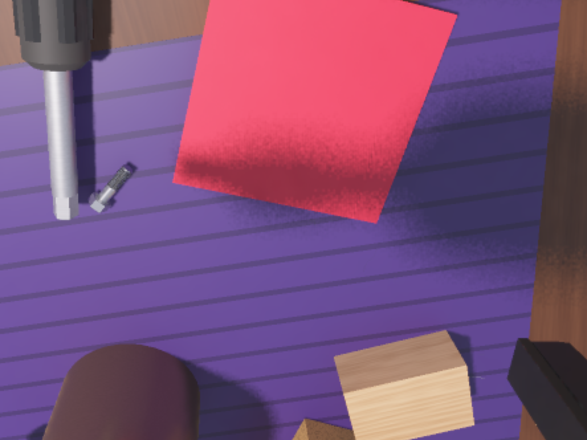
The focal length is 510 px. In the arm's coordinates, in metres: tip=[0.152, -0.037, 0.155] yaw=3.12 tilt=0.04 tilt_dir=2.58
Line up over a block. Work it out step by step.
Block: at (406, 390)
Going straight down, the gripper lands at: (228, 148)
Offset right in the image ≈ 0.079 m
Offset up in the image ≈ -0.110 m
Image right, in the arm's axes = (cos(yaw), sin(yaw)) = (cos(3.12), sin(3.12)) = (-1.000, 0.022)
Image up, in the arm's axes = (-sin(yaw), cos(yaw)) = (-0.022, -1.000)
Move = offset right · image right + offset up · image up = 0.079 · (-1.000, 0.022) + (-0.110) · (-0.022, -1.000) = (-0.077, 0.112) m
Goal = tip + move = (0.152, -0.037) + (-0.077, 0.112) = (0.075, 0.075) m
Distance to move = √((-0.077)² + 0.112²) = 0.136 m
Lined up before the move (within 0.02 m)? 0.136 ≥ 0.02, so no
